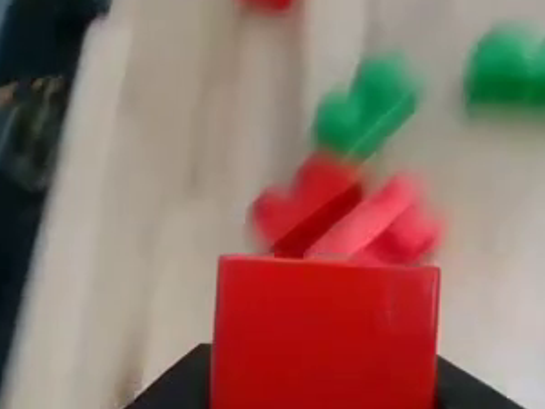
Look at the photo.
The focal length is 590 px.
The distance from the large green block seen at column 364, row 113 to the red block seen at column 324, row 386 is 27 cm.
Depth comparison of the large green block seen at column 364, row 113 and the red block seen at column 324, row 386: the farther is the large green block.
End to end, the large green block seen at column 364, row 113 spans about 6 cm.
